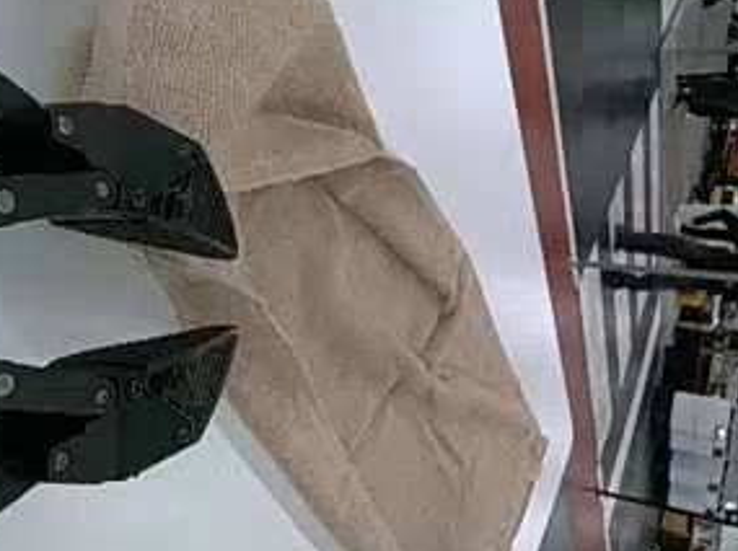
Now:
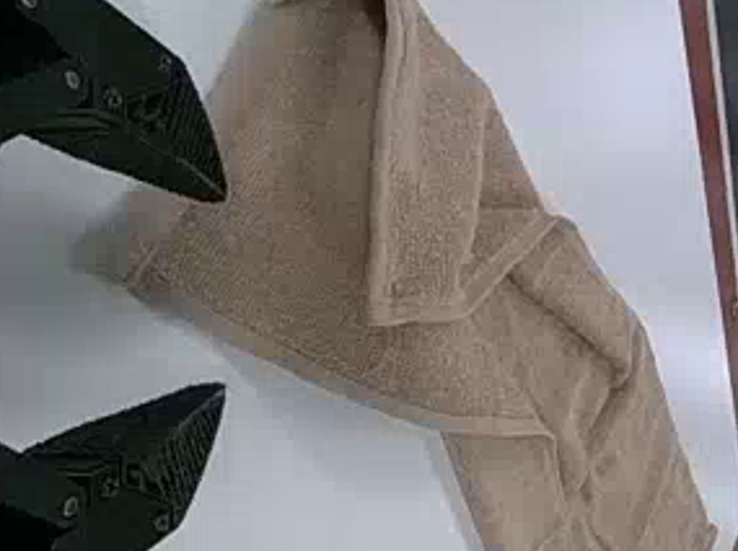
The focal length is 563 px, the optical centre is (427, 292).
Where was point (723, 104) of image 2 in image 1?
[553, 73]
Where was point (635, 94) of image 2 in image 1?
[456, 59]
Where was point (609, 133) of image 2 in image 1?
[433, 96]
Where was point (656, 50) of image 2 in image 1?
[474, 17]
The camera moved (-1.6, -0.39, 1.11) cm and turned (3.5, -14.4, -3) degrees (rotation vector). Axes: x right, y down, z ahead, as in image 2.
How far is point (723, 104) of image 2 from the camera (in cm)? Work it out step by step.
Match in image 1: (553, 73)
Lens distortion: small
With the camera's turn undone = (553, 73) rotated by (-3.5, 14.4, 3) degrees = (721, 104)
Disparity in x = 721 - 723 = -2 px, too small to triangulate
Depth ≈ 288.9 cm
